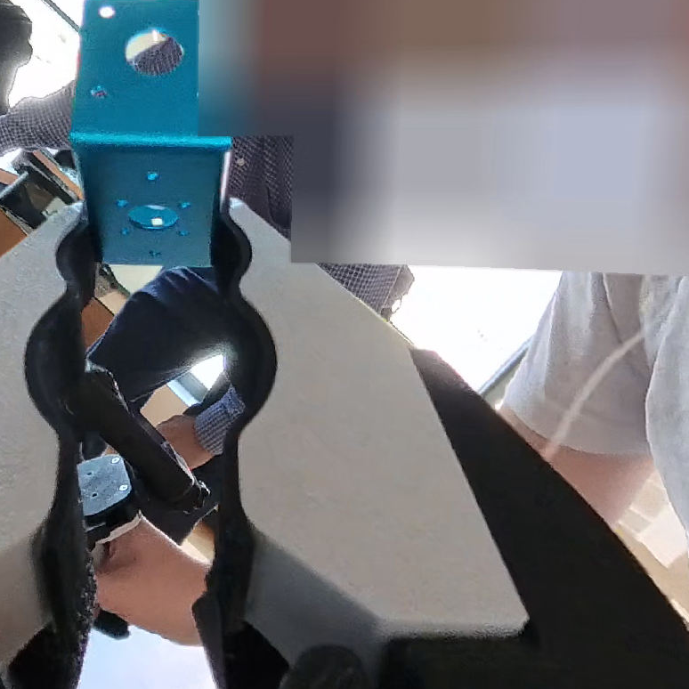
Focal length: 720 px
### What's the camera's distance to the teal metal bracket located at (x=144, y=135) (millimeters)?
96

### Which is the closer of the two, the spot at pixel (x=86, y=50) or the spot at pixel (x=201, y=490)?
spot at pixel (x=86, y=50)

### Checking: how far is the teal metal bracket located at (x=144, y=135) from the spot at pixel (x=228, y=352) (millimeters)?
1141

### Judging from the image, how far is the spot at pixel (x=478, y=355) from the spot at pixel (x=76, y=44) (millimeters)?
2327

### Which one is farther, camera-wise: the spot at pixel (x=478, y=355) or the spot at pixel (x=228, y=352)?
spot at pixel (x=478, y=355)

